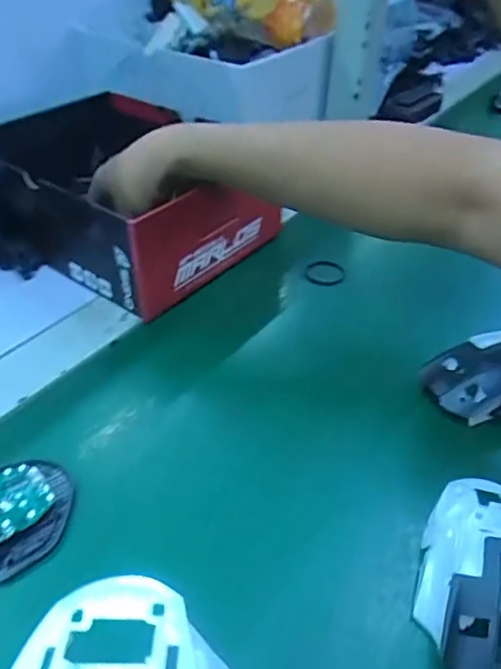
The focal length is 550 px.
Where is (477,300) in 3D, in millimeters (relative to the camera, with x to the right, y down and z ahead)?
(180, -26, 442)

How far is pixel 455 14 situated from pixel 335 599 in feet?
3.633

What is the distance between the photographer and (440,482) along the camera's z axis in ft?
1.331

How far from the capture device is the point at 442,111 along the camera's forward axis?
812 millimetres

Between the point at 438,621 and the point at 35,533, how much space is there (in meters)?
0.219

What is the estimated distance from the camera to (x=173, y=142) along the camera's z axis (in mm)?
410

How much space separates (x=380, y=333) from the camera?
1.525ft

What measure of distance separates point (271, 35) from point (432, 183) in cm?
37.9

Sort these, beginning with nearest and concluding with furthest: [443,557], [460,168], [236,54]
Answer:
[443,557] < [460,168] < [236,54]

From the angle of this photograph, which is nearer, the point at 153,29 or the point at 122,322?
the point at 122,322

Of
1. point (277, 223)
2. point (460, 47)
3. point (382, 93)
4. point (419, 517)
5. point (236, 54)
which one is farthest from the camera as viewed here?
point (460, 47)

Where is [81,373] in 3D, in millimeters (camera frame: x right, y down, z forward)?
(-127, 30, 415)

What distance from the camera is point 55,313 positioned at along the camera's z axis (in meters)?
0.469

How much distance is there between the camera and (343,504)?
0.415 metres

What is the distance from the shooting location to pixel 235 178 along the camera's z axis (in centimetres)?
41.8

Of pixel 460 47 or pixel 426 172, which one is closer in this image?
pixel 426 172

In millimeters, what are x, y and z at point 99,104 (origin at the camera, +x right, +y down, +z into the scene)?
(-162, -246, 613)

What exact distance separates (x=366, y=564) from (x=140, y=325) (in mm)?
254

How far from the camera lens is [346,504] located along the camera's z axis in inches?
16.31

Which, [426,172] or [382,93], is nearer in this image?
[426,172]

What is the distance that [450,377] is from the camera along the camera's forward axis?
37.7 centimetres

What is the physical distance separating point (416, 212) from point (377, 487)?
20.1 centimetres

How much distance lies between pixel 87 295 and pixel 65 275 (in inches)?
1.49
